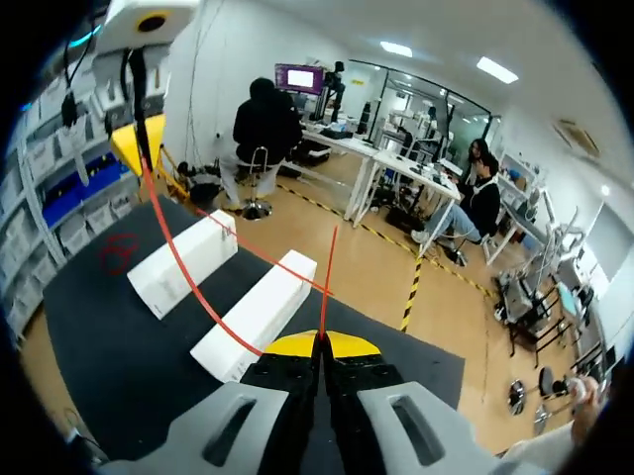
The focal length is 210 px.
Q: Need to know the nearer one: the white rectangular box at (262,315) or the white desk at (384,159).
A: The white rectangular box
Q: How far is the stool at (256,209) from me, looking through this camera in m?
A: Around 1.891 metres
